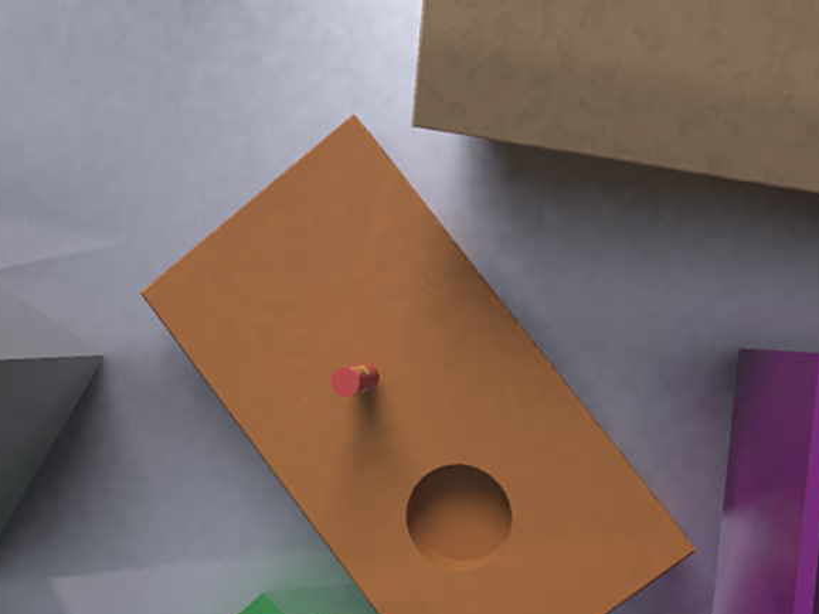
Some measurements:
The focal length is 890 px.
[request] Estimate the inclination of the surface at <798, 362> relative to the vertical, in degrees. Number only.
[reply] 0
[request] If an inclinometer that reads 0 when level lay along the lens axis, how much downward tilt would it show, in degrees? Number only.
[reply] 81
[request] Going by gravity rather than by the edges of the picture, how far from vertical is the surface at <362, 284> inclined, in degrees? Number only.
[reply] 90
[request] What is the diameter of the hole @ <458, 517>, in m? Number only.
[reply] 0.02
